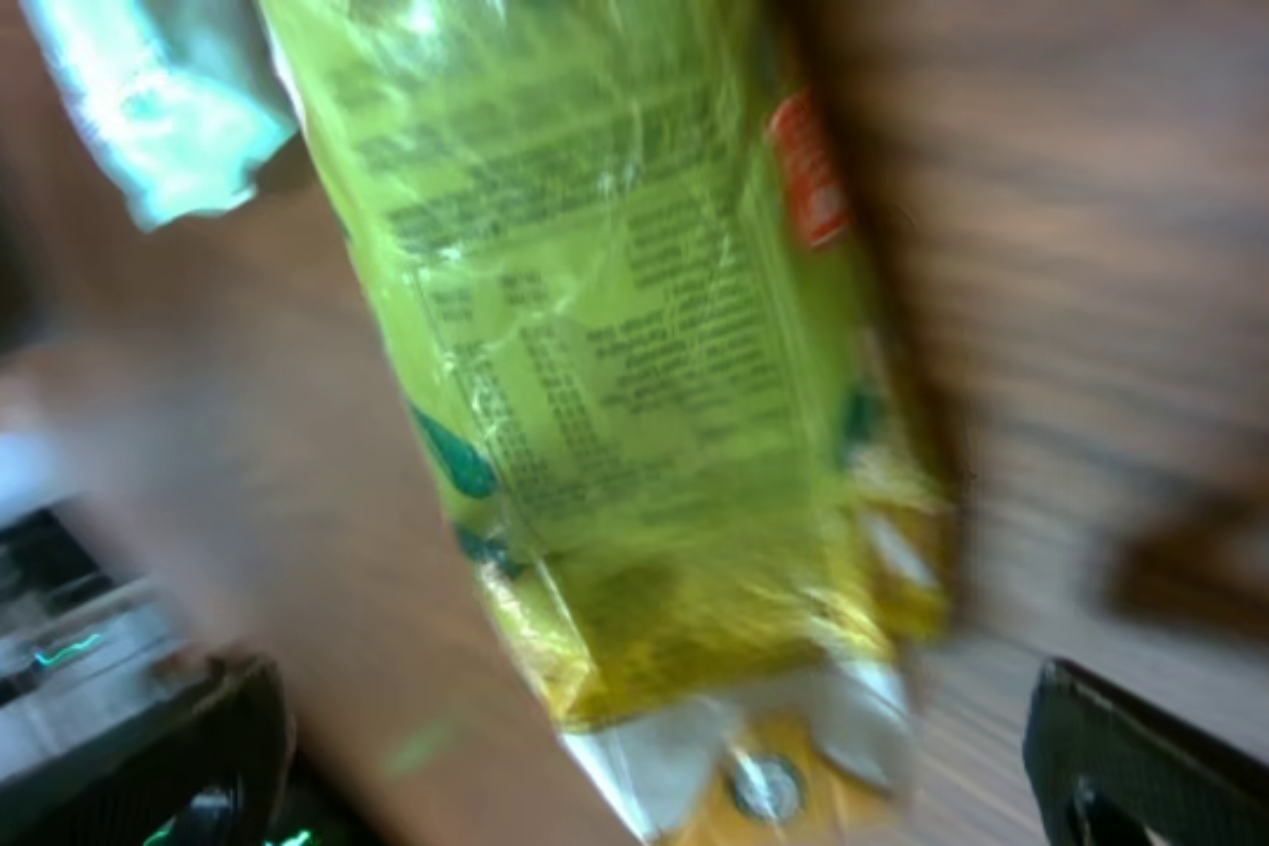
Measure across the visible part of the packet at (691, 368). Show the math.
Real size ~ 5.8 cm
Opposite edges: (435, 465), (862, 305)
Size in pixels = sqrt((862 - 435)**2 + (465 - 305)**2) = 456 px
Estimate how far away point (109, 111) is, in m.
0.18
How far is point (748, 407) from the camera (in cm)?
9.4
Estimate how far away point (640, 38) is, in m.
0.08
